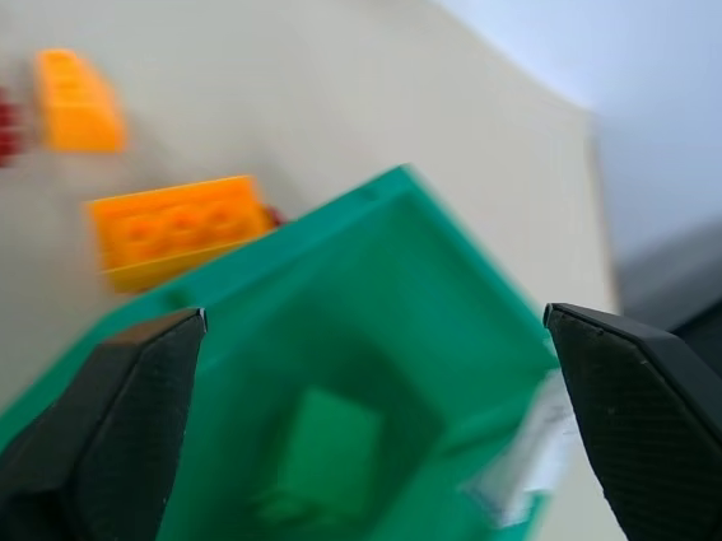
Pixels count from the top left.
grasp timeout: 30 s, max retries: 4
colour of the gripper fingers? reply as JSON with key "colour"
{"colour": "black"}
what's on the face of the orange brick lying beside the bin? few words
a row of round studs
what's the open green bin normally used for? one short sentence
It's used for holding or storing small items.
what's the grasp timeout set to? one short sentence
The grasp timeout is set to 30 s.
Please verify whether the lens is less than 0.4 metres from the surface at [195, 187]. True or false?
True
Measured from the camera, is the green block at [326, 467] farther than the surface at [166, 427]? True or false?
True
